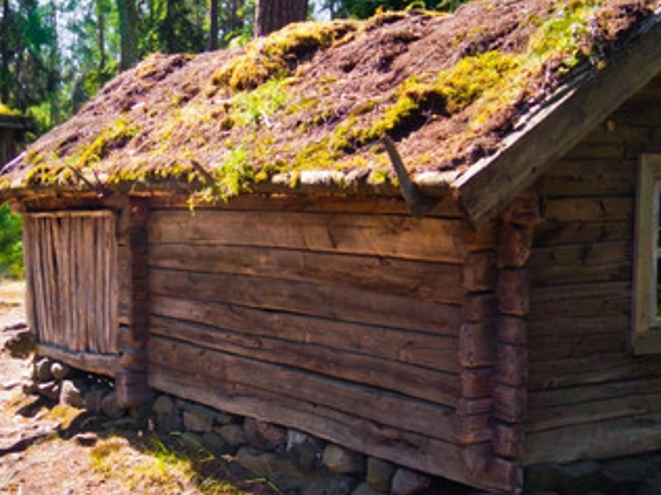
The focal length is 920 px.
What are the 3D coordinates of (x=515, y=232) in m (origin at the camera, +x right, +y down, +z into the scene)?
(1.10, -0.09, 5.80)

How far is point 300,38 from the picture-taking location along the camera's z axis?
879 cm

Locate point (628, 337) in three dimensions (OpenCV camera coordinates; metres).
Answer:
(1.97, 0.61, 6.50)

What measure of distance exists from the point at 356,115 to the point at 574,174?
1.54 meters

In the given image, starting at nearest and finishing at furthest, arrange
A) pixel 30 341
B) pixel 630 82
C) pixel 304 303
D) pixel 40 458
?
pixel 630 82 < pixel 304 303 < pixel 40 458 < pixel 30 341

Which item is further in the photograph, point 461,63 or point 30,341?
point 30,341

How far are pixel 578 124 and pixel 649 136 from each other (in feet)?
3.99

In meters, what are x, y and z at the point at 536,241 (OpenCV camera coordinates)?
(1.28, -0.04, 6.08)

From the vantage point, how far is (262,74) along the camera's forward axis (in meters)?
8.57

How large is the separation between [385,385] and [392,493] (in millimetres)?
775

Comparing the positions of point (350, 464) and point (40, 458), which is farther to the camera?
point (40, 458)

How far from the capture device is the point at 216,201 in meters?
7.53

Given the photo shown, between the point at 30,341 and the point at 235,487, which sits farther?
the point at 30,341

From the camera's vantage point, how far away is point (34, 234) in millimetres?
10327

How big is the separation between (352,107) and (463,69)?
873 millimetres

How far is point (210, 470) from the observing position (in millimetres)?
7767

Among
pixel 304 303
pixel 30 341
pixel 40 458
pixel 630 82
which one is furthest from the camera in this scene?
pixel 30 341

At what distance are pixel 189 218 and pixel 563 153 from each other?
3.71 meters

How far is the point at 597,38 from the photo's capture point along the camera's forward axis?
19.2 ft

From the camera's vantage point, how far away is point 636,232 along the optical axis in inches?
256

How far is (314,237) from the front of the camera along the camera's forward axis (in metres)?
6.95

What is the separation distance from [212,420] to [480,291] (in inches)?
128

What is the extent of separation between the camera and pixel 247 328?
25.0ft
